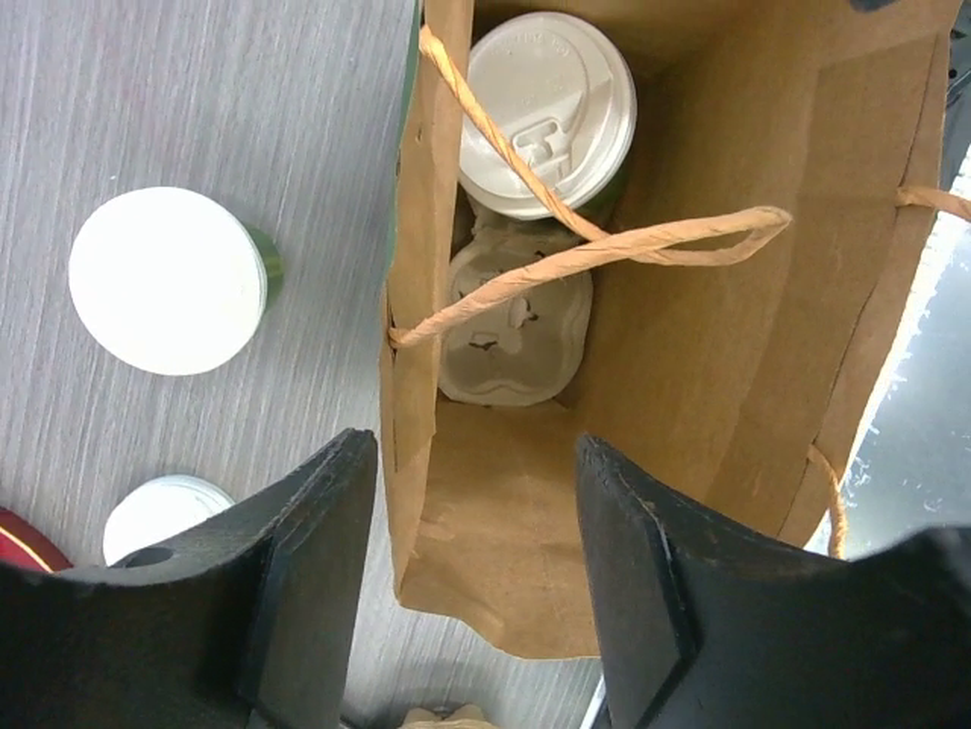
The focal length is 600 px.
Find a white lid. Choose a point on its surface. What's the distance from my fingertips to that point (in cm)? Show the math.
Where the fingertips would meet: at (473, 441), depth ≈ 14.9 cm
White lid: at (167, 274), depth ≈ 27.9 cm
Ahead = object depth - fingertip depth = 27.9 - 14.9 = 13.0 cm
Right of the fingertips ≈ -14.7 cm
Down from the fingertips ≈ -6.2 cm
Straight-line distance = √(ahead² + right² + down²) = √(13.0² + (-14.7)² + (-6.2)²) = 20.6 cm
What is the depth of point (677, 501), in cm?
9.6
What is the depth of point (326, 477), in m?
0.108
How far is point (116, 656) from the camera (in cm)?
4.9
